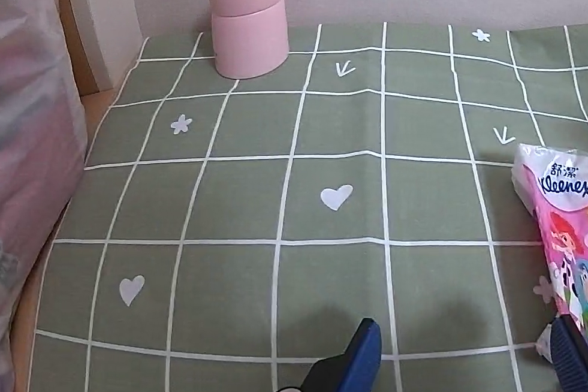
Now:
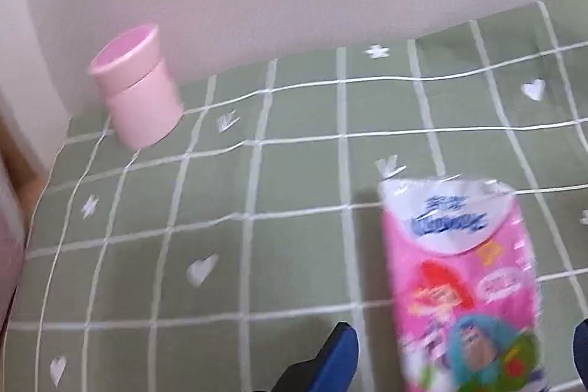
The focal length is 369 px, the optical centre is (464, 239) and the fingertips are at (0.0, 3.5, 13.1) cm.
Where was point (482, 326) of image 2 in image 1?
out of view
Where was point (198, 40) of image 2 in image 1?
out of view
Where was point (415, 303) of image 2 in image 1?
[553, 241]
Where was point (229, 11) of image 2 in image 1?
out of view
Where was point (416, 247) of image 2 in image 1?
[546, 200]
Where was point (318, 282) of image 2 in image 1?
[453, 220]
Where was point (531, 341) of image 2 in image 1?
out of view
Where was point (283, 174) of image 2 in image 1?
[408, 124]
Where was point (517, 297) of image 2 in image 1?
out of view
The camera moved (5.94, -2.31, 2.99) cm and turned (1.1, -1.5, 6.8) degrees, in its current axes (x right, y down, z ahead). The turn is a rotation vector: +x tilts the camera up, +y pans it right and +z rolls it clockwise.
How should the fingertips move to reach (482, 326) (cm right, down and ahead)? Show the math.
Match in image 1: out of view, so can't triangulate
Estimated depth ≈ 13.5 cm
Right of the camera = (x − centre x) × depth ÷ focal length = (482 − 464) × 13.5 ÷ 369 = 0.7 cm
Down from the camera = (y − centre y) × depth ÷ focal length = (326 − 239) × 13.5 ÷ 369 = 3.2 cm
Offset = (right, down, depth) − fingertips = (0.7, 3.2, 13.5) − (0.0, 3.5, 13.1) = (0.7, -0.3, 0.4) cm
Between the fingers? yes
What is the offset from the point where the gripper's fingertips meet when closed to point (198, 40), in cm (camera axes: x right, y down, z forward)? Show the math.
Match in image 1: out of view, so can't triangulate
Estimated depth ≈ 17.2 cm
Right of the camera ≈ -17.8 cm
Down from the camera ≈ -13.4 cm
Offset = (right, down, depth) − fingertips = (-17.8, -13.4, 17.2) − (0.0, 3.5, 13.1) = (-17.8, -16.9, 4.1) cm
Between the fingers? no
